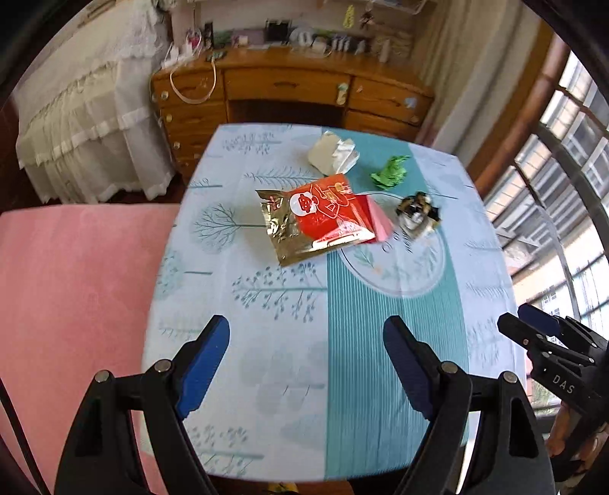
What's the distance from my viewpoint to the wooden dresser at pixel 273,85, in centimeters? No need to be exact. 71 cm
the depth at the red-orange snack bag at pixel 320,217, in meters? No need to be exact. 0.32 m
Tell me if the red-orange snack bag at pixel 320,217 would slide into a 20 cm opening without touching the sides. yes
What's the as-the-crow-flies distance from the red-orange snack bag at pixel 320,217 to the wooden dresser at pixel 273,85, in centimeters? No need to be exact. 73 cm
